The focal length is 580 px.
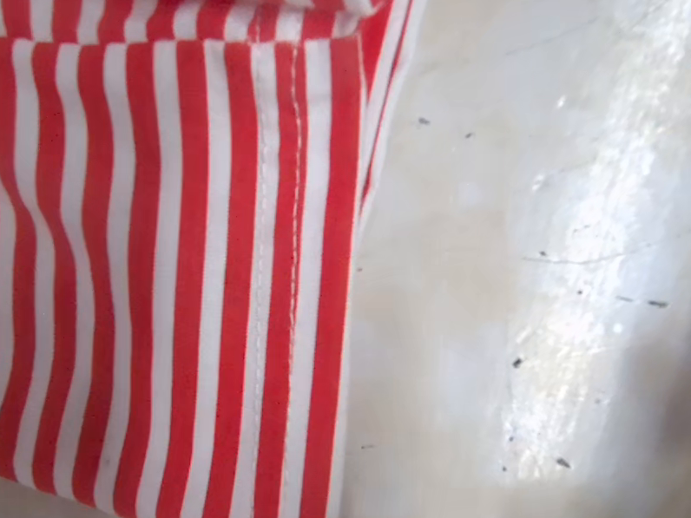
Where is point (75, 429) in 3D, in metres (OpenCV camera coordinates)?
(-0.060, 0.036, 0.121)

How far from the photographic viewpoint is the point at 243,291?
114 millimetres

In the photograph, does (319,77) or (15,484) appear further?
(15,484)

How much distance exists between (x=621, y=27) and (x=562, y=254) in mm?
39

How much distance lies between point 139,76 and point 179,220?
0.026m

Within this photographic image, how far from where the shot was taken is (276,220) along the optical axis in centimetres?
11.2

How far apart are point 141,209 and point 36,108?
0.095 feet

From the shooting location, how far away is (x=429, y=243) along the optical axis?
0.394 ft

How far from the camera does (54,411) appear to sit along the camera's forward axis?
0.121m

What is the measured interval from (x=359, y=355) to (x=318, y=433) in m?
0.017

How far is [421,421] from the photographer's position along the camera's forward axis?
0.124 metres

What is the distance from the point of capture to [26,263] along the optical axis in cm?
11.9

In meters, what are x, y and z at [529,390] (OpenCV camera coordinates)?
(0.036, 0.025, 0.123)

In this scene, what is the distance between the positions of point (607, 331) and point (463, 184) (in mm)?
39

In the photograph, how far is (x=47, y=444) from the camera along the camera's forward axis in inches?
4.78

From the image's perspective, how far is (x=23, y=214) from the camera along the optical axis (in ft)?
0.382

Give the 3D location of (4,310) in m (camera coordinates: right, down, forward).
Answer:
(-0.076, 0.011, 0.120)

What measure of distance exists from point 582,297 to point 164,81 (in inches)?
3.49

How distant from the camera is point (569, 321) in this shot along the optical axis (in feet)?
0.397

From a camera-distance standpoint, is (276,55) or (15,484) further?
(15,484)
